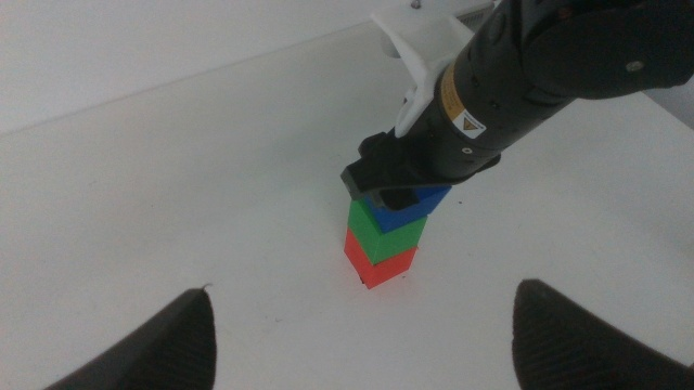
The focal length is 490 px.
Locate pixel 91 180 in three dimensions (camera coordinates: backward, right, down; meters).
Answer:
(-0.546, -0.289, -0.019)

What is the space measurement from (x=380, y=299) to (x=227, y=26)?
40.4 cm

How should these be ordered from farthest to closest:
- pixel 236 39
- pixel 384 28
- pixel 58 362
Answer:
pixel 236 39
pixel 58 362
pixel 384 28

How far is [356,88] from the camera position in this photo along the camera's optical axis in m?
0.66

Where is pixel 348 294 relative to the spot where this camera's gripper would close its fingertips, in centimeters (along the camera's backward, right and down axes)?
(-36.4, -0.7, 6.7)

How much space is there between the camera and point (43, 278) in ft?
1.56

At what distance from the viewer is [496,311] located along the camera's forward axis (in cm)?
48.2

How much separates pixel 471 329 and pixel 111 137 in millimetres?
461

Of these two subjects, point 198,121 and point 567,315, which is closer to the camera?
point 567,315

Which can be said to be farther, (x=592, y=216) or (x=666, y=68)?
(x=592, y=216)

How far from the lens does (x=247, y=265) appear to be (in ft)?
1.62

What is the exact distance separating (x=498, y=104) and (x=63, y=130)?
21.64 inches

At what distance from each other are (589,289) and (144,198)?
477 millimetres

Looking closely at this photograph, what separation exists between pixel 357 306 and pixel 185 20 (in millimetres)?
402

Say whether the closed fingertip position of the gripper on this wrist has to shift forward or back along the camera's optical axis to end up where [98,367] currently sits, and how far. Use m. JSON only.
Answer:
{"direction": "back", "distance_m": 0.038}

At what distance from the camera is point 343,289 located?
19.10 inches

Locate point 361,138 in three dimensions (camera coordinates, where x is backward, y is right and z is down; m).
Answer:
(-0.606, 0.011, -0.074)

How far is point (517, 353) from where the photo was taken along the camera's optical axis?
11.6cm

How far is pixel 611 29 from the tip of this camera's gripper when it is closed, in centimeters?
12.9

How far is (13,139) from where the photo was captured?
22.60 inches

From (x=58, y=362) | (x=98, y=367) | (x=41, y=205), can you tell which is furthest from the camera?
(x=41, y=205)

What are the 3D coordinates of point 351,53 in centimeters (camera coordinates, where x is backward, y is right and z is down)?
(-70.1, -0.1, -20.6)

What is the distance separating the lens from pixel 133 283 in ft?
1.56

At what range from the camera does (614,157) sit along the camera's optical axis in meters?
0.61

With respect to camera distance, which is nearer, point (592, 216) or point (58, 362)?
point (58, 362)

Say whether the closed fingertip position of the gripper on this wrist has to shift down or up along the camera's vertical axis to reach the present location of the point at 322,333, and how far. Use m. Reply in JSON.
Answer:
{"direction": "down", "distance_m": 0.098}

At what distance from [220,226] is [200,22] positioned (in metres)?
0.27
